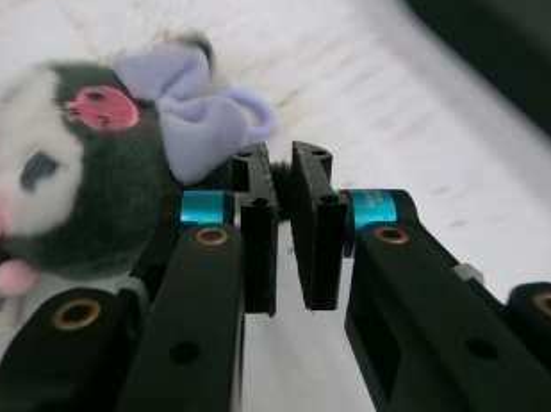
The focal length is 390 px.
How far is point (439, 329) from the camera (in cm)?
5.4
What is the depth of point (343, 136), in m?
0.163
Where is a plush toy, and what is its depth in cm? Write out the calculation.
Pixel: (20, 198)
Endpoints: (28, 75), (88, 278)
Size in pixels = sqrt((88 - 28)^2 + (278 - 75)^2) = 212 px
True size ≈ 6.6 cm
Distance from the camera = focal length * true size / size in pixels = 390 * 6.6 / 212 = 12.1 cm
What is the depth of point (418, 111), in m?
0.171
